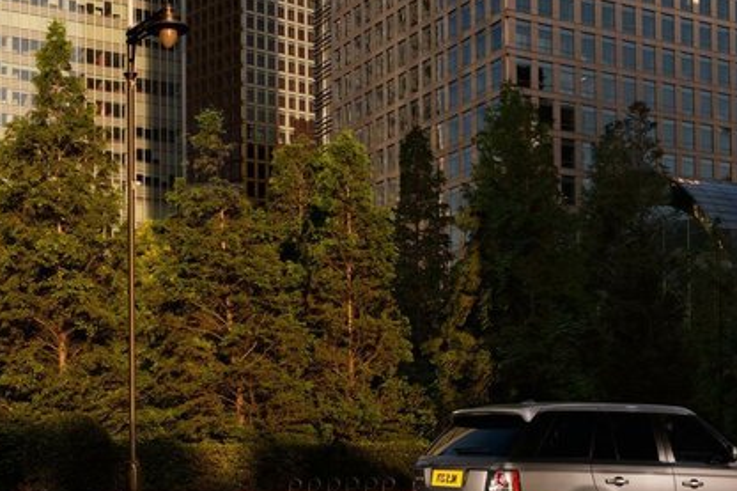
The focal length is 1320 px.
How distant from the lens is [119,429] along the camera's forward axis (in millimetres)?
29842

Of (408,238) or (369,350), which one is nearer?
(369,350)

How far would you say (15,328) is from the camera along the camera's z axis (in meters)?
30.0

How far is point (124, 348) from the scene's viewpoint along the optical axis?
3033 centimetres

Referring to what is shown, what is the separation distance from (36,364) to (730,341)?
25.8 meters

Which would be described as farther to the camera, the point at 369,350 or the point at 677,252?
the point at 677,252

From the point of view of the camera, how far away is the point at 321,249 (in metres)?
34.2

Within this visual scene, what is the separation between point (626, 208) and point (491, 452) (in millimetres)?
32471

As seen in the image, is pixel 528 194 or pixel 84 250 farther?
pixel 528 194

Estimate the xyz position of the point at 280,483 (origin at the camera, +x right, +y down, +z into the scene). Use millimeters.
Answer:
(-1977, 5359, 29808)

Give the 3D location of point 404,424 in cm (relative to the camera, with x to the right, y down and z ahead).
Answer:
(95, 466, 3426)

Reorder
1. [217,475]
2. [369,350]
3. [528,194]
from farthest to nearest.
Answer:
[528,194]
[369,350]
[217,475]

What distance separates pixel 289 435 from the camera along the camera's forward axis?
30.6m

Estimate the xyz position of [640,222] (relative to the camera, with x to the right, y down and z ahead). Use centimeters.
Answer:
(902, -76, 4337)

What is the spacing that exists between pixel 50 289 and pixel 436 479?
18054 millimetres

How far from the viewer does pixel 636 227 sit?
42.8 metres

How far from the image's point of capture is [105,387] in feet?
98.7

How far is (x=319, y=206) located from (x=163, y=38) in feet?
43.0

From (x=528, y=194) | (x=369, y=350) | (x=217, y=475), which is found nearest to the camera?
(x=217, y=475)

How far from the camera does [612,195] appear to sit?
45147 millimetres

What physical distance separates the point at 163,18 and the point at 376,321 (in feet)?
44.2

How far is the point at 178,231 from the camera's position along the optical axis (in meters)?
33.2

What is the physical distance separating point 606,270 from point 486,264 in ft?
16.7
